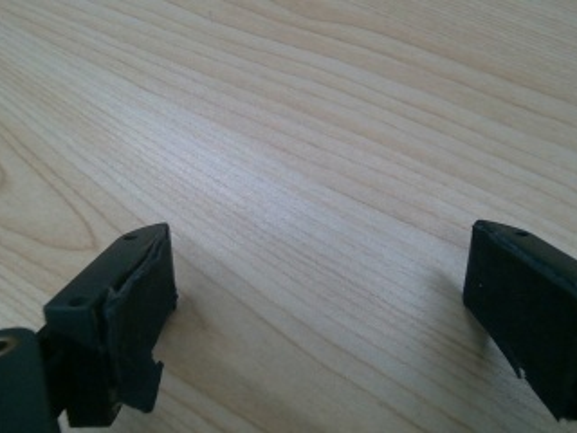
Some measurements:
Pixel x=395, y=24 is it farther from camera than pixel x=469, y=179? Return a boolean.
true
Let me know how far beyond pixel x=134, y=363 pixel x=523, y=403 sits along the viewing direction. Use mm.
25 mm
Does pixel x=424, y=73 lie farther from the camera than pixel x=195, y=246? Return a boolean.
true
Depth to pixel x=464, y=125, please. Use mm.
141 mm
Pixel x=424, y=73 and pixel x=469, y=179: distance? Use mm.
47 mm
